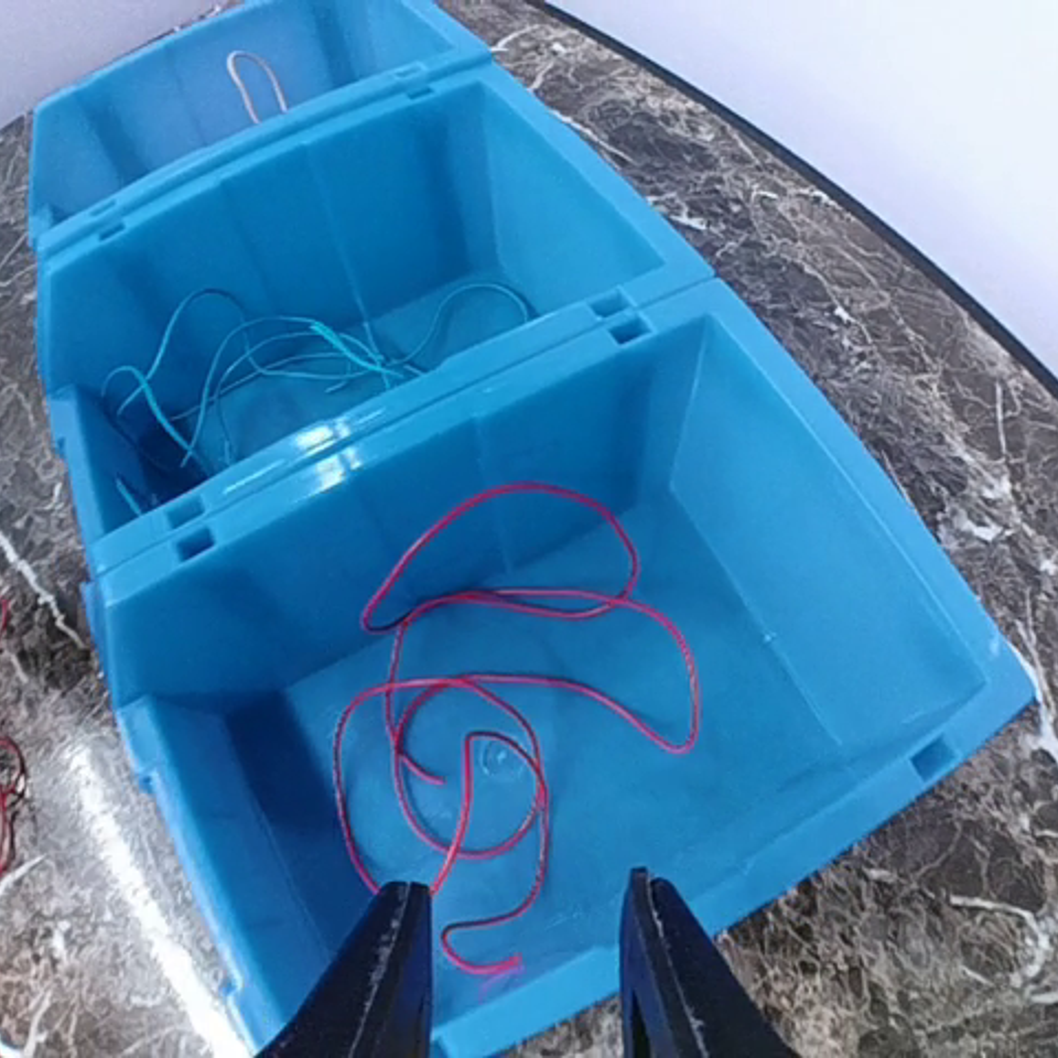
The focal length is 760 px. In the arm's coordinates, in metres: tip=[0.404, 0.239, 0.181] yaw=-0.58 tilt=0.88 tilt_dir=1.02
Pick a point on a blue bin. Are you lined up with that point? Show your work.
Blue bin: at (860, 673)
Spot straight below the gripper: (546, 881)
Gap right in the picture ≈ 0.101 m
Gap up in the picture ≈ 0.059 m
Picture right, in the arm's axes = (cos(yaw), sin(yaw)) = (cos(-0.58), sin(-0.58)) = (0.836, -0.548)
Picture up, in the arm's axes = (-sin(yaw), cos(yaw)) = (0.548, 0.836)
Move = gap right × picture right + gap up × picture up = 0.101 × (0.836, -0.548) + 0.059 × (0.548, 0.836) = (0.117, -0.006) m
New position = tip + move = (0.404, 0.239) + (0.117, -0.006) = (0.521, 0.233) m
Length of the move = √(0.117² + (-0.006)²) = 0.117 m
Lined up (within 0.02 m)? 0.117 ≥ 0.02, so no
